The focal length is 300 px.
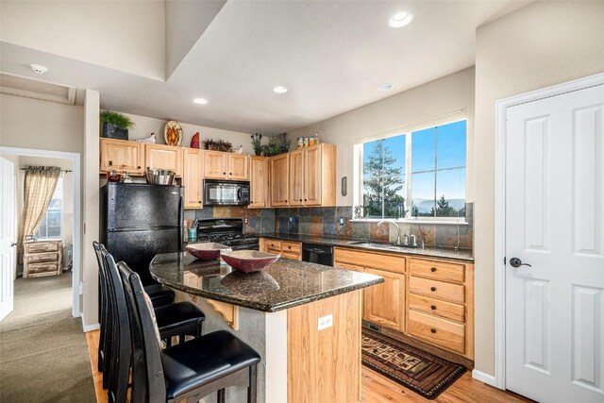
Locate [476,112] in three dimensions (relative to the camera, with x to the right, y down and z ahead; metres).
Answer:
(1.37, -0.70, 2.38)

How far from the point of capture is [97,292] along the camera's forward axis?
3.47 meters

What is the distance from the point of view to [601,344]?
1780mm

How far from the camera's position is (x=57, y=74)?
9.75ft

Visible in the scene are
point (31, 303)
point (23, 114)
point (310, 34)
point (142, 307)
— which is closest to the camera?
point (142, 307)

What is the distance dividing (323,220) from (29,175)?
5.96 metres

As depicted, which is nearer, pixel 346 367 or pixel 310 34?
pixel 346 367

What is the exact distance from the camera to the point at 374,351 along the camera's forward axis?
2816 millimetres

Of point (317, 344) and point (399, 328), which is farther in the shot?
point (399, 328)

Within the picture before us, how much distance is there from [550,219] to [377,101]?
94.9 inches

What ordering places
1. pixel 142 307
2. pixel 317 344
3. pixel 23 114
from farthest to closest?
pixel 23 114 → pixel 317 344 → pixel 142 307

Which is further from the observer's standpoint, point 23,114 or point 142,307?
point 23,114

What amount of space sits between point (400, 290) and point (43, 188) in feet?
23.4

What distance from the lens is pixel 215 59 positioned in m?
2.71

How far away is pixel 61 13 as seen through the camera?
103 inches

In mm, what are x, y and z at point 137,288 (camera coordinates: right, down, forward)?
(-646, 341, 1189)

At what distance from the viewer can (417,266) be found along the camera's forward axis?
2.82 m

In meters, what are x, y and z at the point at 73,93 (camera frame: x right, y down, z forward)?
(-2.66, -1.25, 3.52)

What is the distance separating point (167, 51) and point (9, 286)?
3.57m

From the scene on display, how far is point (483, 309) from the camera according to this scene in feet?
7.53

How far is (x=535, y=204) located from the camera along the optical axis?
6.75ft

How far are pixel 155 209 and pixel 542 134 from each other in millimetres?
3702

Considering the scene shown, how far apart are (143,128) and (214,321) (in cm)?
358
